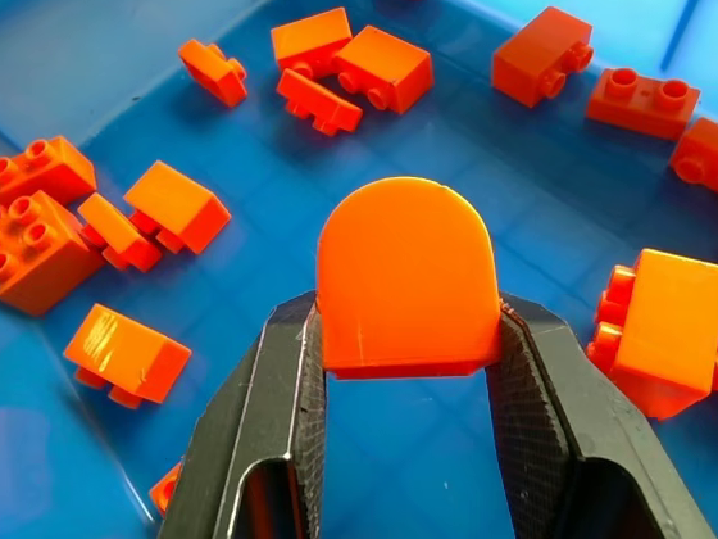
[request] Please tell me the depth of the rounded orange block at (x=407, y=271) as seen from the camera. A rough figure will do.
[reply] That's 3in.
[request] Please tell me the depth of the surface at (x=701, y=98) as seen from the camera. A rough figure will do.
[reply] That's 7in.
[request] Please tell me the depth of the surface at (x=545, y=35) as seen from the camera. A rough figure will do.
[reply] That's 7in.
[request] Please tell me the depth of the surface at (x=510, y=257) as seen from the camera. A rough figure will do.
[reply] That's 6in.
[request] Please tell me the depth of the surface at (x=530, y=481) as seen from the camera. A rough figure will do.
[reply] That's 3in.
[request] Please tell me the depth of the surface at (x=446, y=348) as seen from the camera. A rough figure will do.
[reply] That's 3in.
